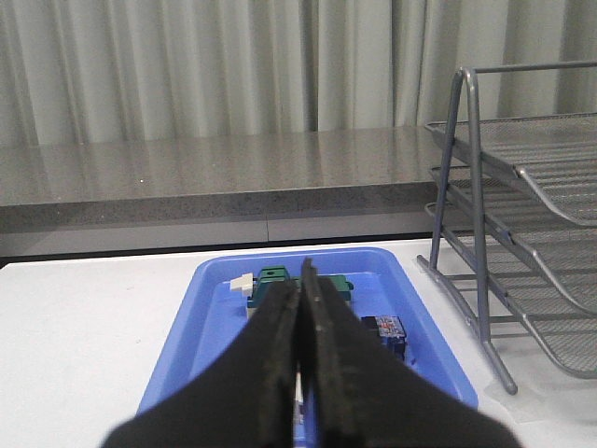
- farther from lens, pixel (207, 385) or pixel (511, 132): pixel (511, 132)
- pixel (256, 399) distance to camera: 0.067 m
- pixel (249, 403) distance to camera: 0.066 m
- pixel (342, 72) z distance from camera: 1.285 m
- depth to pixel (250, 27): 1.209 m
